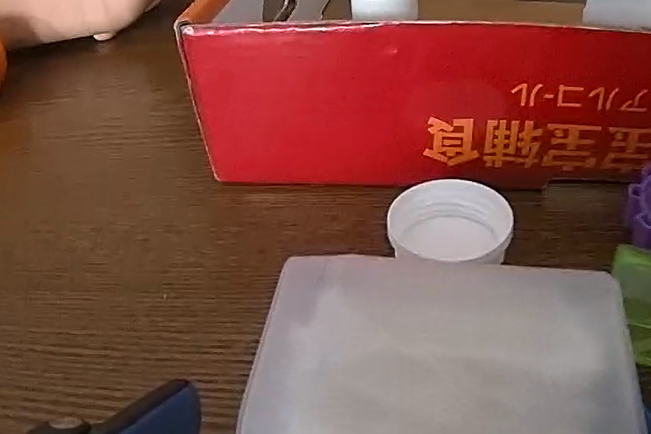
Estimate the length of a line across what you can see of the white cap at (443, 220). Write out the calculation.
Real size ≈ 4.2 cm
Edges: (386, 220), (514, 222)
Apparent size = √((514 - 386)² + (222 - 220)²) = 128 px
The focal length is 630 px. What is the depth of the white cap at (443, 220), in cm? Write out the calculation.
Distance = focal length · real size / apparent size = 630 · 4.2 / 128 = 20.7 cm
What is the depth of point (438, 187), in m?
0.219
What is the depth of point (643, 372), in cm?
17.2
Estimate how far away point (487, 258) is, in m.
0.195
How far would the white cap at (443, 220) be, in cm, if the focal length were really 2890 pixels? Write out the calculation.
Distance = focal length · real size / apparent size = 2890 · 4.2 / 128 = 94.8 cm
